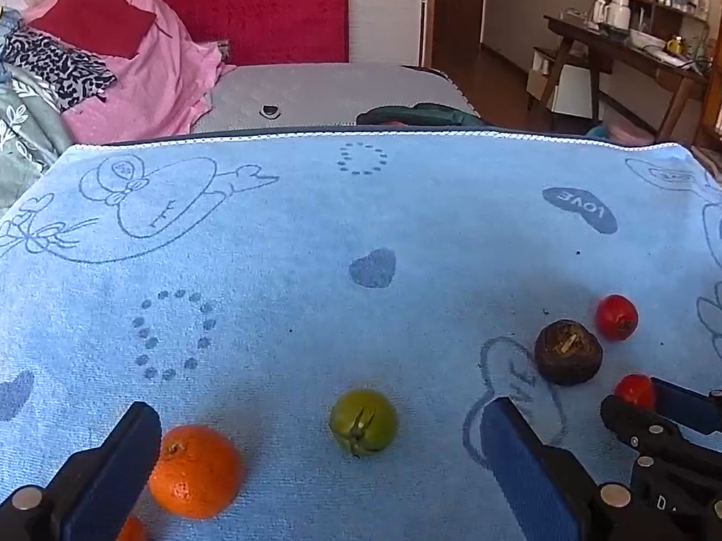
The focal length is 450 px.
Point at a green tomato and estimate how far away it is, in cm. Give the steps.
Pixel: (362, 422)
Opposite edges: (339, 444), (387, 399)
Apparent size = √((387 - 339)² + (444 - 399)²) = 66 px
True size ≈ 2.8 cm
Distance from the camera = focal length × true size / apparent size = 450 × 2.8 / 66 = 19.1 cm
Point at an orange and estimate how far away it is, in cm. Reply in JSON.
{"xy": [196, 471], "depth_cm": 15.0}
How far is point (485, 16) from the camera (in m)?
4.353
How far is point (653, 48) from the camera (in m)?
1.252
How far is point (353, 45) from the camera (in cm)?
285.5
